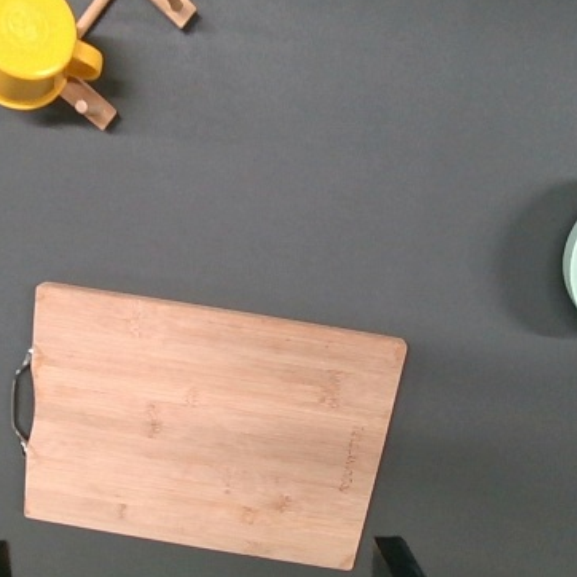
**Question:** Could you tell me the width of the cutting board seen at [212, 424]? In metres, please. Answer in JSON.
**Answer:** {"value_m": 0.325}

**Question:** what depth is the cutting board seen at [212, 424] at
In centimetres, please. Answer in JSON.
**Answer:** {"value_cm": 57.0}

